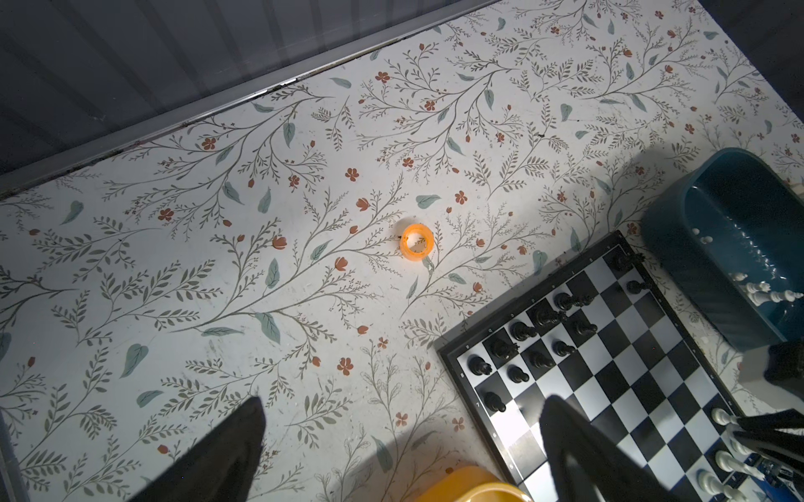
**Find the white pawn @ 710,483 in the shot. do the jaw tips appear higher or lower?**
higher

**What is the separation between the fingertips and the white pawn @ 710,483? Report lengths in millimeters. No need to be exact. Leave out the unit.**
425

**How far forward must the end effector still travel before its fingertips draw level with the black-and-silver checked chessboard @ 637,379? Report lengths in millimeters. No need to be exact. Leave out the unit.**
163

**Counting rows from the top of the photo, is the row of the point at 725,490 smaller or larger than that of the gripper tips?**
larger

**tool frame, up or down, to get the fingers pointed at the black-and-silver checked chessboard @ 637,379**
down

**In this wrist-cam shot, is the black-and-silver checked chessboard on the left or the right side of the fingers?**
right

